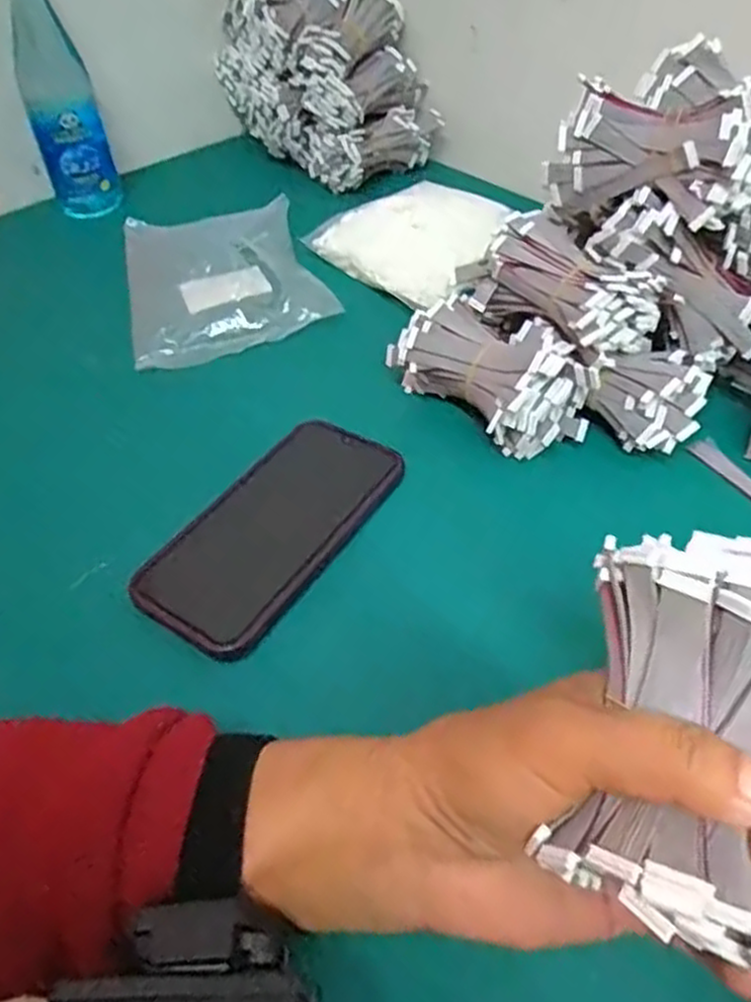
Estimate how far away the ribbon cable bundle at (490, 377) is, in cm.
45.2
